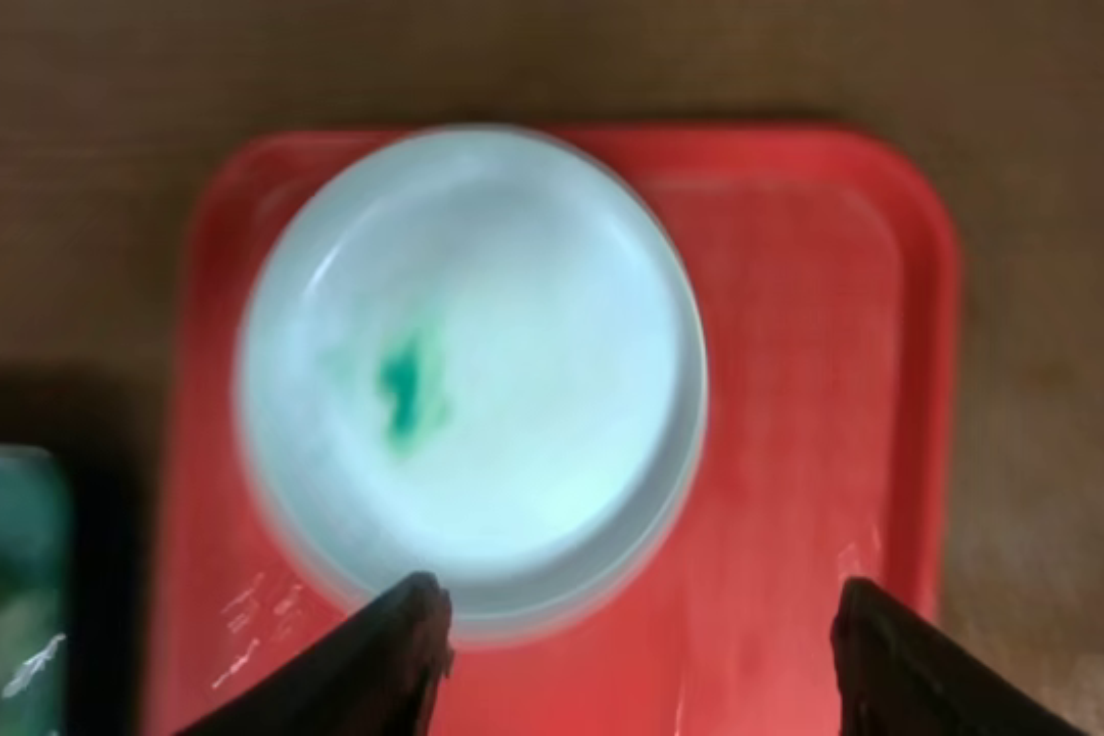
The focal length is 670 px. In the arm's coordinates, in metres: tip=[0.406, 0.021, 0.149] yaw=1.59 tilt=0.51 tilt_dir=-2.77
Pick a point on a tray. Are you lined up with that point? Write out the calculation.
Tray: pixel (808, 307)
Going straight down, the gripper lands at: (716, 479)
Offset right in the image: about 0.033 m
Offset up in the image: about 0.063 m
Image right, in the arm's axes = (cos(yaw), sin(yaw)) = (cos(1.59), sin(1.59)) = (-0.019, 1.000)
Image up, in the arm's axes = (-sin(yaw), cos(yaw)) = (-1.000, -0.019)
Move = offset right * image right + offset up * image up = 0.033 * (-0.019, 1.000) + 0.063 * (-1.000, -0.019) = (-0.064, 0.032) m
New position = tip + move = (0.406, 0.021) + (-0.064, 0.032) = (0.342, 0.053) m
Length of the move = sqrt((-0.064)^2 + 0.032^2) = 0.072 m
Lined up (within 0.02 m)? 0.072 >= 0.02, so no
